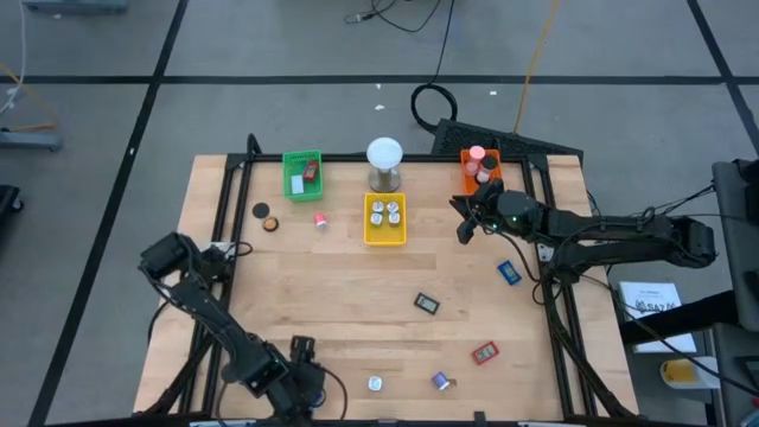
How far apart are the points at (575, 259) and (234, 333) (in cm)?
75.9
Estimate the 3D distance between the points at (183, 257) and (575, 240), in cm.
76.5
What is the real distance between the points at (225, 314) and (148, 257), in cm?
16.2
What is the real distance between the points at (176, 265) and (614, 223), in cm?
82.9
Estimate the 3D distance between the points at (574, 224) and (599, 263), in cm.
16.4
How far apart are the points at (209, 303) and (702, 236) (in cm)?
90.3
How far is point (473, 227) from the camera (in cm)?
86.0
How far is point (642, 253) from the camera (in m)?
0.779
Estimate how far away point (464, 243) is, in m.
0.872
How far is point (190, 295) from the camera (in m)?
0.627
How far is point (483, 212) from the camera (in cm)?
82.7
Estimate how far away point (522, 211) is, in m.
0.756
